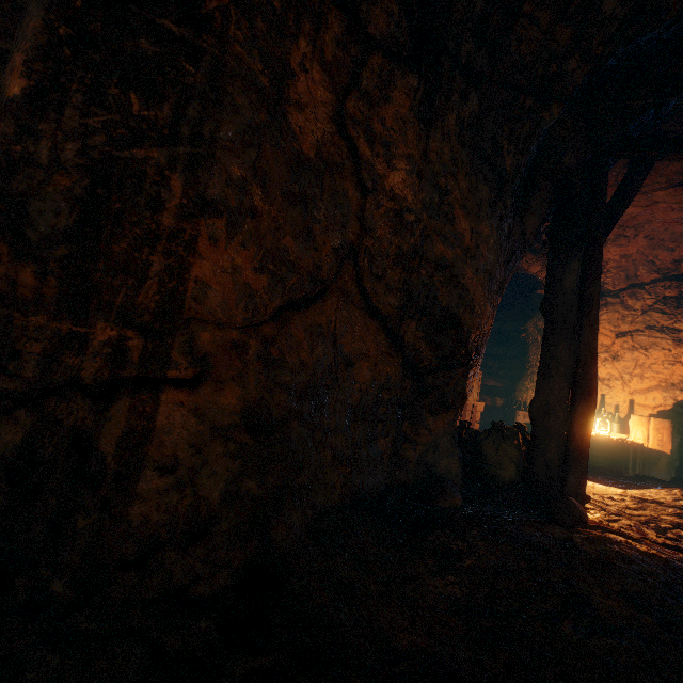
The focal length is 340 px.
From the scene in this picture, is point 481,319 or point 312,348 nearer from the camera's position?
point 312,348

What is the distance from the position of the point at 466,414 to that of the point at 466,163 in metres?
5.12

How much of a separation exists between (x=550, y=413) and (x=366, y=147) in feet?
10.8

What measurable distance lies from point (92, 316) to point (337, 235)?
4.92 feet

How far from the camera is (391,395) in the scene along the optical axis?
303cm

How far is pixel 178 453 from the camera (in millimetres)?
1322

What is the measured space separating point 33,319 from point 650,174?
710 cm

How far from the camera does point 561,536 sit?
2312 millimetres

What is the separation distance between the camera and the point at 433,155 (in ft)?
9.31

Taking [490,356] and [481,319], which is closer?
[481,319]

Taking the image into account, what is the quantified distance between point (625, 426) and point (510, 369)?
264 centimetres

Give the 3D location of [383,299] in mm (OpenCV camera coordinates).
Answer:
(345, -345, 2795)

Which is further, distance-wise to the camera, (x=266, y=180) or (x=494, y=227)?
(x=494, y=227)

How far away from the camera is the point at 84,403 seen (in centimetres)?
134

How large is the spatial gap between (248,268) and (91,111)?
871 mm

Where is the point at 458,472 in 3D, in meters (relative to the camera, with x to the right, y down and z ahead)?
(1.30, 1.45, 3.79)

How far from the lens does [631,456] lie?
607cm

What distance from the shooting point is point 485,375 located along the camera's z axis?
9.61 m

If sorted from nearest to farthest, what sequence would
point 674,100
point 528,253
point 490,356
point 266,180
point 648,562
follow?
point 266,180 → point 648,562 → point 674,100 → point 528,253 → point 490,356

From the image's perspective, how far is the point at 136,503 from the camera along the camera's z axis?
1.24 metres

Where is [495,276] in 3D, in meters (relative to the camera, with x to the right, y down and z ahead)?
(1.60, -0.67, 3.55)

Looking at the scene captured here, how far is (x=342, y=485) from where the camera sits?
7.86ft

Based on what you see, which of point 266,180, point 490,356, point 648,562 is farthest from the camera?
point 490,356
